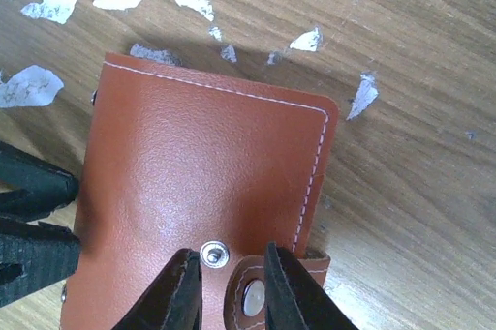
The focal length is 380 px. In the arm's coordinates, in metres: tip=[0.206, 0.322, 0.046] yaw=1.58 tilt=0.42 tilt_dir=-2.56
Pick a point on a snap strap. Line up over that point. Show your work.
Snap strap: at (252, 297)
Where the gripper would land: (238, 259)
Gap right in the picture ≈ 0.004 m
Gap up in the picture ≈ -0.010 m
Picture right, in the arm's axes = (cos(yaw), sin(yaw)) = (cos(1.58), sin(1.58)) = (-0.009, 1.000)
Picture up, in the arm's axes = (-sin(yaw), cos(yaw)) = (-1.000, -0.009)
Move = gap right * picture right + gap up * picture up = 0.004 * (-0.009, 1.000) + (-0.010) * (-1.000, -0.009) = (0.010, 0.004) m
Goal = tip + move = (0.206, 0.322) + (0.010, 0.004) = (0.216, 0.326) m
Distance to move = sqrt(0.010^2 + 0.004^2) = 0.011 m
Lined up to begin with (within 0.02 m)? 0.011 < 0.02, so yes
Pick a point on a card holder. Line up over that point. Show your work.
Card holder: at (191, 186)
Where the gripper would land: (238, 259)
Gap right in the picture ≈ -0.016 m
Gap up in the picture ≈ 0.018 m
Picture right, in the arm's axes = (cos(yaw), sin(yaw)) = (cos(1.58), sin(1.58)) = (-0.009, 1.000)
Picture up, in the arm's axes = (-sin(yaw), cos(yaw)) = (-1.000, -0.009)
Move = gap right * picture right + gap up * picture up = -0.016 * (-0.009, 1.000) + 0.018 * (-1.000, -0.009) = (-0.018, -0.016) m
Goal = tip + move = (0.206, 0.322) + (-0.018, -0.016) = (0.188, 0.306) m
Distance to move = sqrt((-0.018)^2 + (-0.016)^2) = 0.024 m
Lined up to begin with (within 0.02 m)? 0.024 >= 0.02, so no
